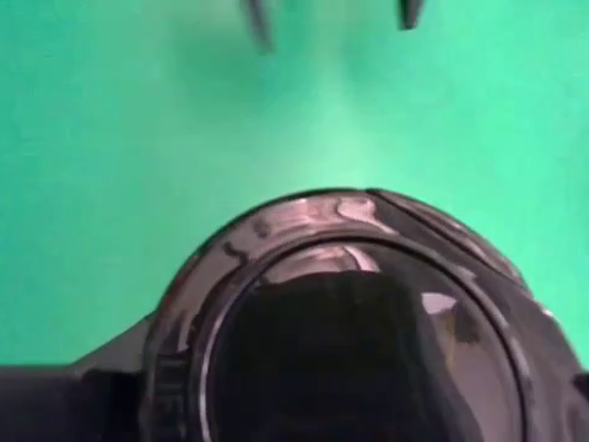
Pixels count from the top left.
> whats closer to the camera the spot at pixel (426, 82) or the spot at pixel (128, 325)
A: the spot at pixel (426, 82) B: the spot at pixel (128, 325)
B
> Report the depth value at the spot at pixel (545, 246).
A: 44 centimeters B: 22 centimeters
B
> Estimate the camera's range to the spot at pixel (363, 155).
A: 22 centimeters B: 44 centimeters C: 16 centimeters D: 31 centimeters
A
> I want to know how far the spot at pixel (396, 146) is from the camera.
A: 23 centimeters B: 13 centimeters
A
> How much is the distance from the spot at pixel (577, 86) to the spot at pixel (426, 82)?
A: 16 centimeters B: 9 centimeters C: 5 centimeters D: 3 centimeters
B
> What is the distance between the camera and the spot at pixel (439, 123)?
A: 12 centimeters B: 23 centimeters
B
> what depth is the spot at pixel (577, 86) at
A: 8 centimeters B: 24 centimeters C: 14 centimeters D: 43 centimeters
B
